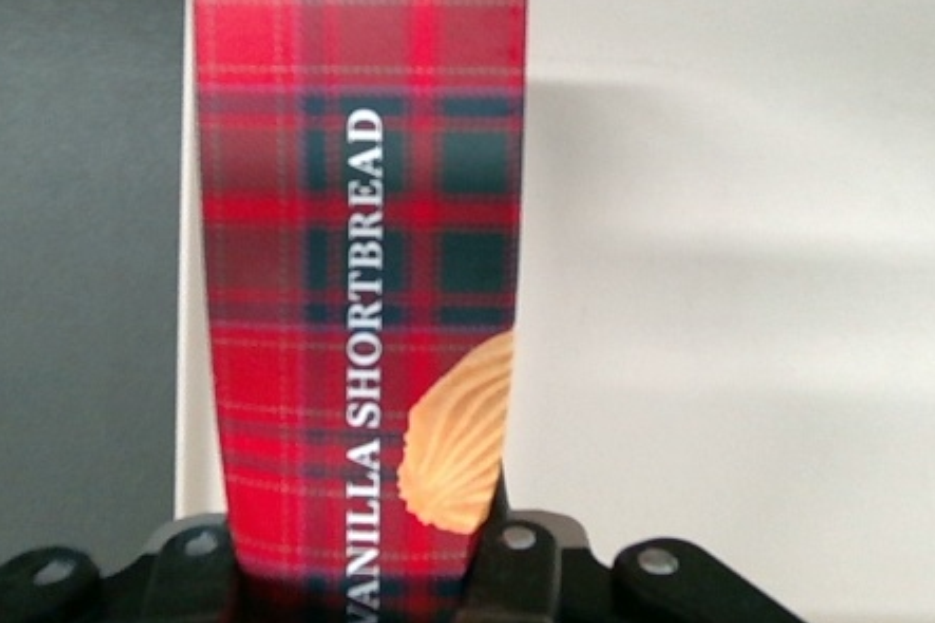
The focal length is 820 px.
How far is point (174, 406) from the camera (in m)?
0.311
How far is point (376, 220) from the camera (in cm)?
10.1
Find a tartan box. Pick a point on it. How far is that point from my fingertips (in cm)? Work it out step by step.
Where the fingertips would meet: pixel (373, 465), depth ≈ 16.3 cm
Tartan box: pixel (359, 49), depth ≈ 9.6 cm
Forward = object depth - fingertip depth = 9.6 - 16.3 = -6.7 cm
Right of the fingertips ≈ 0.3 cm
Down from the fingertips ≈ -7.0 cm
Straight-line distance = √(forward² + right² + down²) = √((-6.7)² + 0.3² + (-7.0)²) = 9.7 cm
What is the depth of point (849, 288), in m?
0.318
